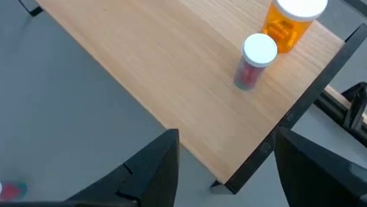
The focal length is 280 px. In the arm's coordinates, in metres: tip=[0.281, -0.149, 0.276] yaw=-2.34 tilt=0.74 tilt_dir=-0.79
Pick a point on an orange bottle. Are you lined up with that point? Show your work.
Orange bottle: pixel (298, 8)
Spot straight below the gripper: (216, 178)
Offset right in the picture ≈ 0.064 m
Offset up in the picture ≈ 0.125 m
Picture right, in the arm's axes = (cos(yaw), sin(yaw)) = (cos(-2.34), sin(-2.34)) = (-0.696, -0.718)
Picture up, in the arm's axes = (-sin(yaw), cos(yaw)) = (0.718, -0.696)
Move = offset right · picture right + offset up · picture up = 0.064 · (-0.696, -0.718) + 0.125 · (0.718, -0.696) = (0.045, -0.133) m
Target = tip + move = (0.281, -0.149) + (0.045, -0.133) = (0.326, -0.282) m
Length of the move = √(0.045² + (-0.133)²) = 0.140 m
Lined up (within 0.02 m)? 0.140 ≥ 0.02, so no
